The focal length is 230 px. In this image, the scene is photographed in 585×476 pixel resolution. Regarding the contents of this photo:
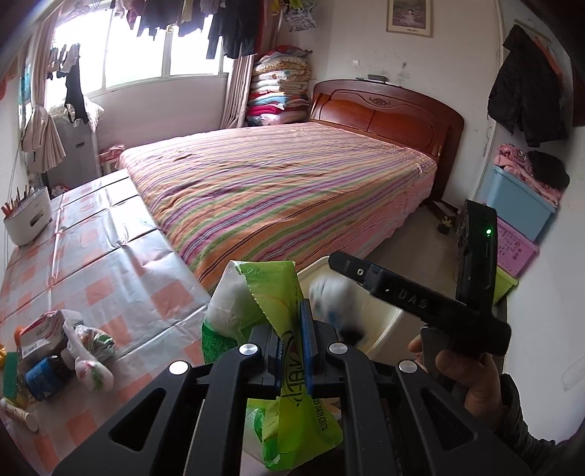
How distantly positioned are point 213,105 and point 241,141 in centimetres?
184.8

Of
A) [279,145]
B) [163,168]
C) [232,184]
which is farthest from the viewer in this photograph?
[279,145]

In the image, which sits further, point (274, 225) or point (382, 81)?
point (382, 81)

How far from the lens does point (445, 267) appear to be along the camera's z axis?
1169 millimetres

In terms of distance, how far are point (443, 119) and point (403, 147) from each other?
1.623 feet

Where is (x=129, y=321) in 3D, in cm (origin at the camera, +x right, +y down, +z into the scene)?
(-23.2, 10.3, 24.6)

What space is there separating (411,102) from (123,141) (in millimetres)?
2942

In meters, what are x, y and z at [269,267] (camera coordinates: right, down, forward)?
(-0.013, 0.010, 0.130)

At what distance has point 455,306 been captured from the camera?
114 millimetres

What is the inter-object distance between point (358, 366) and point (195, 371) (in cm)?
5.7

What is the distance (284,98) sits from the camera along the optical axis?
208.6 cm

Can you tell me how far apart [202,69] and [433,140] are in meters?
2.70

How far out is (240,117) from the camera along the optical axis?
7.854 feet

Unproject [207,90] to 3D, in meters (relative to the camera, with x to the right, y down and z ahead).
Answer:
(-1.057, -1.959, 2.139)

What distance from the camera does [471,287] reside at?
11.7cm

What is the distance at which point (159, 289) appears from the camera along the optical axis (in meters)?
0.30

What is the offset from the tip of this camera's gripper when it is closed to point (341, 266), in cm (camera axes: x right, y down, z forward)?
(4.3, -2.0, 6.1)

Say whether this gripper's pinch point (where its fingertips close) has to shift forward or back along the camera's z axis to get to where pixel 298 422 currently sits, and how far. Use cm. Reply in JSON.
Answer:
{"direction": "back", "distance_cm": 4.1}

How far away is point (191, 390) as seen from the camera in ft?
0.19

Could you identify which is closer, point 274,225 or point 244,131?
point 274,225

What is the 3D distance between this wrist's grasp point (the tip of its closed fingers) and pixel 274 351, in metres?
0.05

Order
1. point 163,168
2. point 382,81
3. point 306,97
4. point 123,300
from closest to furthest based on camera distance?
1. point 123,300
2. point 163,168
3. point 382,81
4. point 306,97

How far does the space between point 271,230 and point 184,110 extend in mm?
2619

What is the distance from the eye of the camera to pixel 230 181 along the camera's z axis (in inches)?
24.42

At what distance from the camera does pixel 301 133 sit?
5.011ft

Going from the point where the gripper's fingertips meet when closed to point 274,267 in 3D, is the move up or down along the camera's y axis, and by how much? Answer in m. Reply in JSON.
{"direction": "up", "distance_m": 0.024}

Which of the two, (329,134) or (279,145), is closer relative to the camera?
(279,145)
